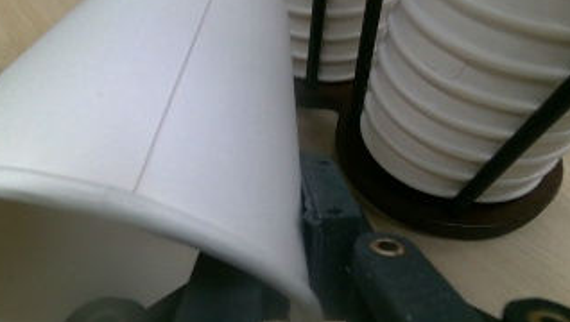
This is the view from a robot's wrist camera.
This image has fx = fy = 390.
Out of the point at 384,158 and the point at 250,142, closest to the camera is the point at 250,142.
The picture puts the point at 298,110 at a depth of 23.3 cm.
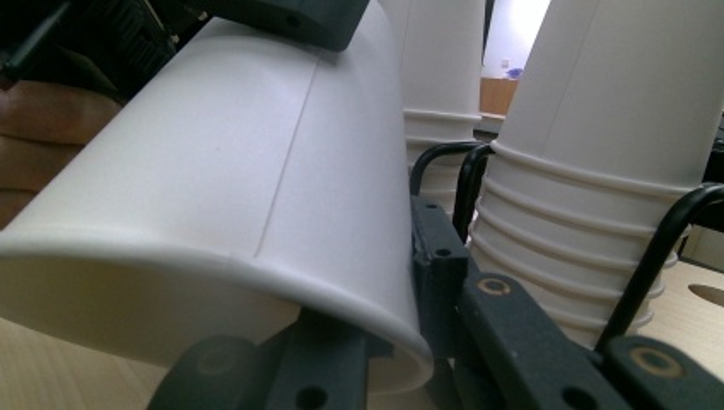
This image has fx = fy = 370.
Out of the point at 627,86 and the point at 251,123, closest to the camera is the point at 251,123.
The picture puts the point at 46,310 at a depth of 8.4 cm.
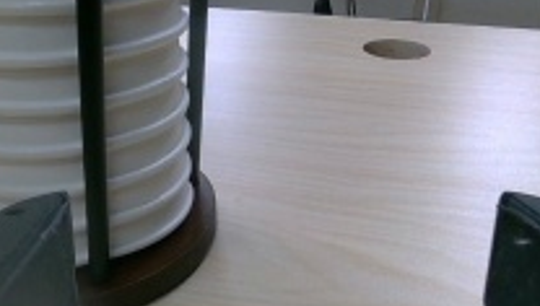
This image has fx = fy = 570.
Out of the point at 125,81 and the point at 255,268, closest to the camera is the point at 125,81.
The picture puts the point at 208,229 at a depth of 21.1 cm.
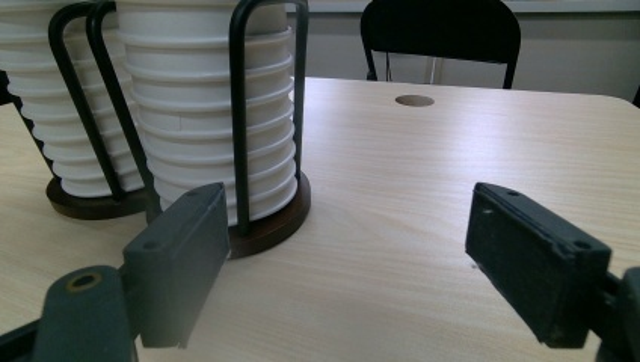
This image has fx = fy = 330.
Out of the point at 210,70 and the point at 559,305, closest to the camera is the point at 559,305.
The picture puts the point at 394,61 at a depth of 149.7 cm.
